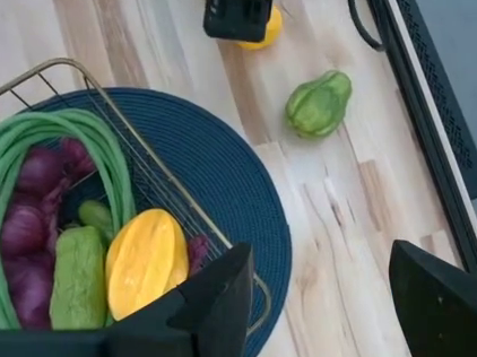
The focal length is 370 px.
> What's the move from fingertips to the yellow fruit seen at (x=148, y=264), per gripper axis?
Left by 129 millimetres, down by 109 millimetres, forward by 175 millimetres.
